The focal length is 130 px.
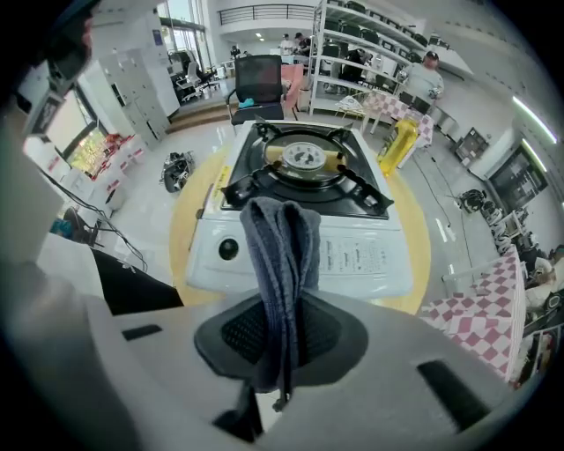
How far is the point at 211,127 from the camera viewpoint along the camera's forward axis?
1.788 metres

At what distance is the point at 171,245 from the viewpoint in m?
0.214

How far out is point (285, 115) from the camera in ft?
6.271

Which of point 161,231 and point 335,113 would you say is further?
point 335,113

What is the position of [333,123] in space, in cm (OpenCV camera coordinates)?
(85.6, -166.1, 187.2)

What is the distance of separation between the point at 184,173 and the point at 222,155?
1.253m

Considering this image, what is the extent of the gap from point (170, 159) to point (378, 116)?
3068 mm

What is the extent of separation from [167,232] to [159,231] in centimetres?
12.9

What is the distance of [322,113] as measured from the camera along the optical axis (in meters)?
2.065

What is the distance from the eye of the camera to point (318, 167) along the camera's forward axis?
0.193 metres

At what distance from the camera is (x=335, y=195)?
7.15 inches

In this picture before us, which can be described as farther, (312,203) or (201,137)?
(201,137)

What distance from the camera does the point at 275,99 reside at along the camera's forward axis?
3.851 feet

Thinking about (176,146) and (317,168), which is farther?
(176,146)

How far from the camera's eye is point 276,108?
3.660ft

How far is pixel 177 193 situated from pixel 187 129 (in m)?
1.640

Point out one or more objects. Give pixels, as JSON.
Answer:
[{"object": "bottle", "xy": [399, 142]}, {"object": "cloth", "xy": [283, 256]}]

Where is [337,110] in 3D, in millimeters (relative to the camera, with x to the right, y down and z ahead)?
(976, -2010, 1885)
